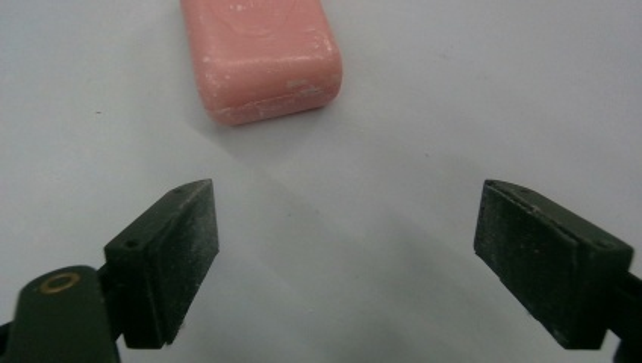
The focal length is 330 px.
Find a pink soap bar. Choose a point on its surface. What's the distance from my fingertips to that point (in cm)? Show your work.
Where the fingertips would meet: at (346, 200), depth: about 11.2 cm
Pink soap bar: at (265, 56), depth: about 11.3 cm
Forward = object depth - fingertip depth = 11.3 - 11.2 = 0.1 cm
Right of the fingertips: about -2.8 cm
Down from the fingertips: about -4.9 cm
Distance = sqrt(forward^2 + right^2 + down^2) = sqrt(0.1^2 + (-2.8)^2 + (-4.9)^2) = 5.6 cm
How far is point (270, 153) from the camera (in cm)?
13.1
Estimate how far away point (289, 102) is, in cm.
12.4
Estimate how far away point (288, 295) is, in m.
0.12
